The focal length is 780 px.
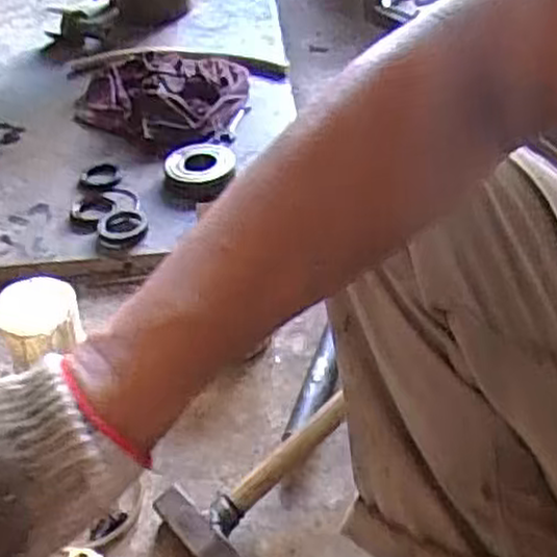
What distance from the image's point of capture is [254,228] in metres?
0.327

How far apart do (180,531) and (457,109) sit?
20.39 inches

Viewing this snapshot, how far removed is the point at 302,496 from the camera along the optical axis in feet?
2.549

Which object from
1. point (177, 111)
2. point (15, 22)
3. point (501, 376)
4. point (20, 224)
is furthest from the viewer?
point (15, 22)

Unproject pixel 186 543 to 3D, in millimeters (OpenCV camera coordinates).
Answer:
(-86, 249, 726)

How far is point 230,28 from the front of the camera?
4.964 ft

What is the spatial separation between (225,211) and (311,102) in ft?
3.334

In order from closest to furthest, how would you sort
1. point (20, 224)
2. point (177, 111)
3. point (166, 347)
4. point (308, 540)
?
1. point (166, 347)
2. point (308, 540)
3. point (20, 224)
4. point (177, 111)

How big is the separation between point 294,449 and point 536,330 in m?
0.367

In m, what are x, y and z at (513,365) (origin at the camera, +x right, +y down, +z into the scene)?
(0.132, 0.049, 0.453)

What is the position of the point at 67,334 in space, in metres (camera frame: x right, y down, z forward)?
(-0.230, 0.061, 0.830)

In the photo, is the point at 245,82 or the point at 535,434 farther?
the point at 245,82

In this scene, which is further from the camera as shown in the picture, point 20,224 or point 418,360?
point 20,224

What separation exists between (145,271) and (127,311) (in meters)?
0.726

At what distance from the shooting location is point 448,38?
340mm

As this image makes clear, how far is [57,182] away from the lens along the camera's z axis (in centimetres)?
117.9

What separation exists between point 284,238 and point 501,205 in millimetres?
144

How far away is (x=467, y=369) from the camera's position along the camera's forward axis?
46.0cm

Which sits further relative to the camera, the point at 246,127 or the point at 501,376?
the point at 246,127

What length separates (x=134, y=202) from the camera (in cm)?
110.4

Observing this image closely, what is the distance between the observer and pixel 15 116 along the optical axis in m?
1.329

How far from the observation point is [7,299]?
33.07 inches

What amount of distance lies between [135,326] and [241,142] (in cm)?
95.1
